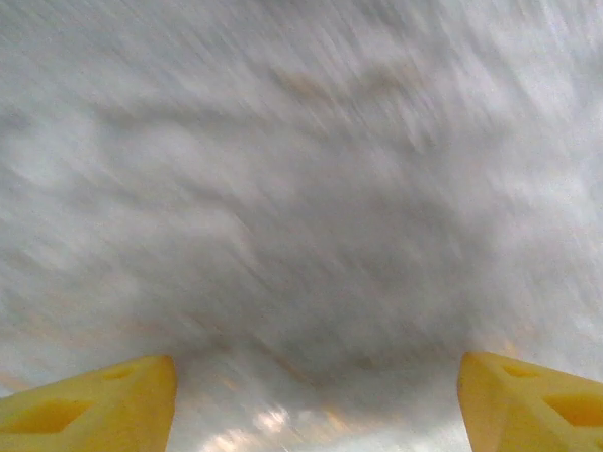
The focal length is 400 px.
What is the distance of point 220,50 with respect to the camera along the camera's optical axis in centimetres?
9.7

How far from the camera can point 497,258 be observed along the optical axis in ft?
0.339

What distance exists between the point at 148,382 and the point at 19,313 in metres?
0.047

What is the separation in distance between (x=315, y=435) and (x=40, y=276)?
83 millimetres

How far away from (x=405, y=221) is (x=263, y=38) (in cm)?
5.8

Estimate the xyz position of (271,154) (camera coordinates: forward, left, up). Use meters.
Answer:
(0.099, 0.007, 0.018)

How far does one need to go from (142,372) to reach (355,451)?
0.207ft

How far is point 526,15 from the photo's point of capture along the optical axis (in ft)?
0.320

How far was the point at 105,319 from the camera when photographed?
0.102m

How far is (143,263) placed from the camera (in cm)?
10.1

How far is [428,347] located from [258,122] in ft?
0.241

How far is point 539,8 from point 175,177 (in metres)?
0.101

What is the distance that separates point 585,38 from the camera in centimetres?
9.9

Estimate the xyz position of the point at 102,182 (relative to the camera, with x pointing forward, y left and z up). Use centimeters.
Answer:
(9.9, 4.9, 1.1)

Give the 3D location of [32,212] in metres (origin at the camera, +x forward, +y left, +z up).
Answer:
(0.099, 0.067, 0.003)

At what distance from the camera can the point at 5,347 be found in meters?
0.102

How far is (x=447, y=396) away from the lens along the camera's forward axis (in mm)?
106

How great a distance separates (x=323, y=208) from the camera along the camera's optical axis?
0.331ft
